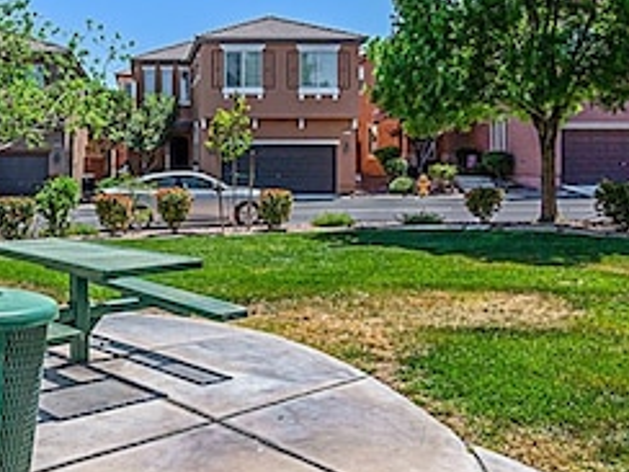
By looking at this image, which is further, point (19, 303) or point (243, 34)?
point (243, 34)

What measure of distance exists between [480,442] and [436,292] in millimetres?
5253

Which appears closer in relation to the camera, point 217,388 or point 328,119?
point 217,388

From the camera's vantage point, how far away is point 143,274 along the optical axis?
6.20 meters

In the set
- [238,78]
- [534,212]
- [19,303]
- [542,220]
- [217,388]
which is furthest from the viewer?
[238,78]

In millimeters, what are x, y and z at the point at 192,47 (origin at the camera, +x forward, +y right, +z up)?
(39158, -5503, 8499)

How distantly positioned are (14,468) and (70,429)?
177cm

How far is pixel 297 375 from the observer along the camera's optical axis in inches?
271

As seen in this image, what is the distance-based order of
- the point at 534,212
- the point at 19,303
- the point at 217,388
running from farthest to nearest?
the point at 534,212, the point at 217,388, the point at 19,303

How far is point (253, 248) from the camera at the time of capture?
49.6ft

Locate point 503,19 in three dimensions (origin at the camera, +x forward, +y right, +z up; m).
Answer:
(18.93, 3.86, 4.53)

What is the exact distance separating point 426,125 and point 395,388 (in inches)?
533

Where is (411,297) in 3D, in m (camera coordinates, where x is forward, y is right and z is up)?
(10.49, 1.04, -0.66)

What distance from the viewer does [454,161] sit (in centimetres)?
4411

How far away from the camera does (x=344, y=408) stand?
6138 millimetres

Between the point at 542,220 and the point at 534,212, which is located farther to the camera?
the point at 534,212

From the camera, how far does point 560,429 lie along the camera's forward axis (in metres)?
6.02

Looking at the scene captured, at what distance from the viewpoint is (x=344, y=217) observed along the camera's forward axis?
20946 mm

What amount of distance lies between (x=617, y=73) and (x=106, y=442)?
52.0 feet

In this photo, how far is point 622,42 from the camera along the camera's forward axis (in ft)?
59.9

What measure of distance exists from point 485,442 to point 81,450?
240cm

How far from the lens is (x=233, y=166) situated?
34.3 m

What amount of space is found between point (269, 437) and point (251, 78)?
103ft
